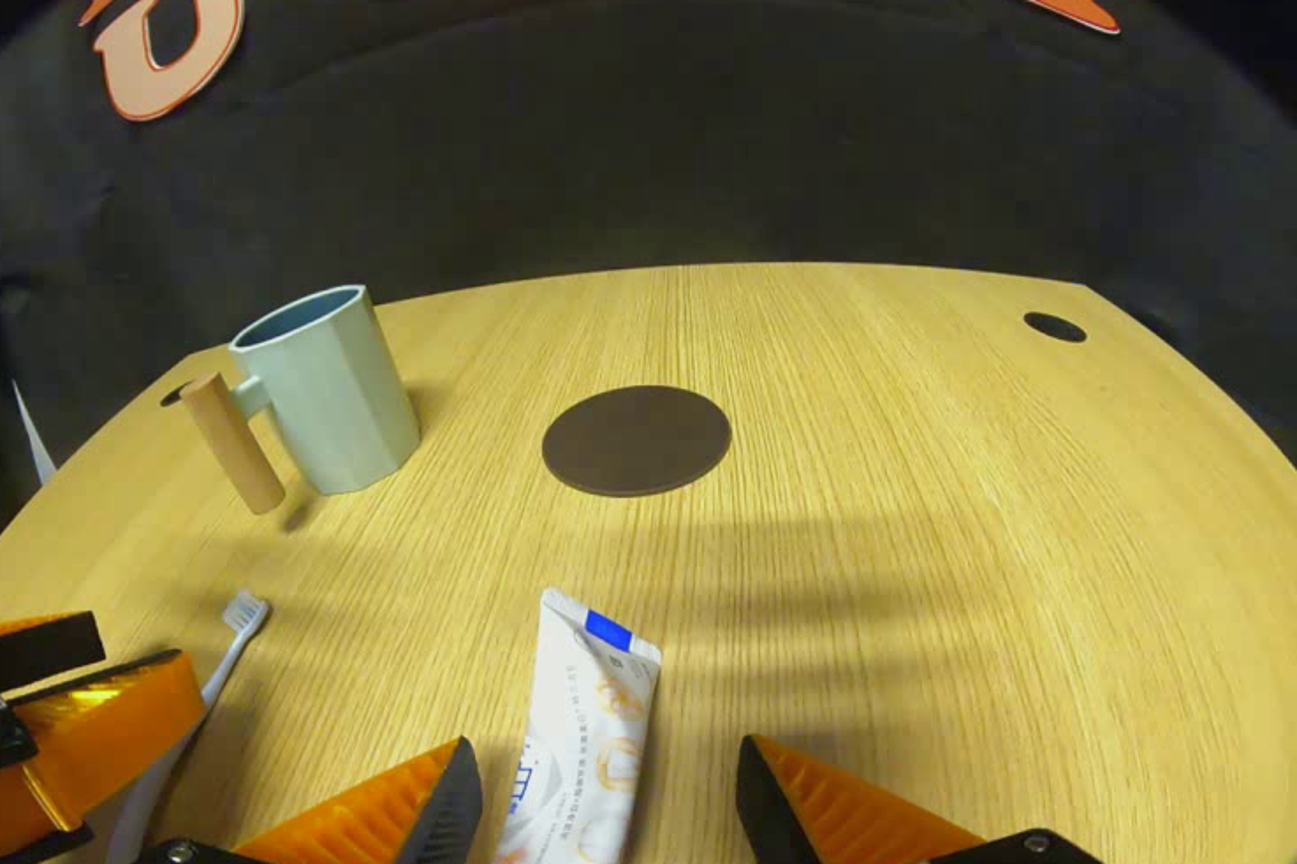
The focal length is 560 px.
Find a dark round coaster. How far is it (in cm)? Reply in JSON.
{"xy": [636, 440], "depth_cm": 26.3}
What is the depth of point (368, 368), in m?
0.246
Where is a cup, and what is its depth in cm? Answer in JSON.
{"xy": [315, 361], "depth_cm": 22.2}
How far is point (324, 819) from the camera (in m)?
0.093
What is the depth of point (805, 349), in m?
0.312
